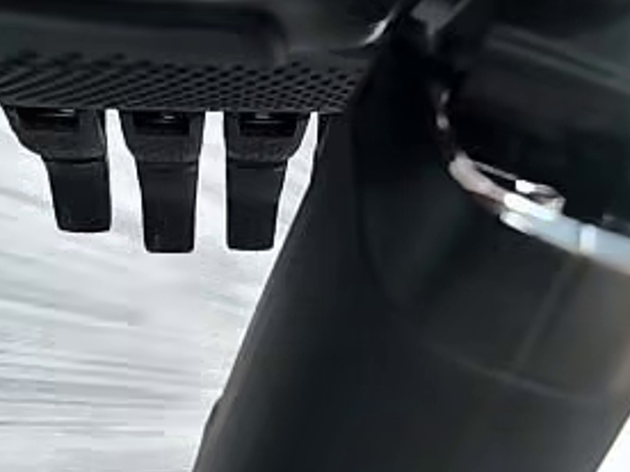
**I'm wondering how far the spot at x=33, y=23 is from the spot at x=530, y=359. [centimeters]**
5.4 cm

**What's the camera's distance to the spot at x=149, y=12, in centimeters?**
6.0 cm

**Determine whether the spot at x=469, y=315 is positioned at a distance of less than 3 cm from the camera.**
No

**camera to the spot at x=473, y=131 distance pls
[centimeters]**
6.9 cm

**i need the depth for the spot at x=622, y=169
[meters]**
0.069 m

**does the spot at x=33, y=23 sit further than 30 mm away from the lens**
Yes

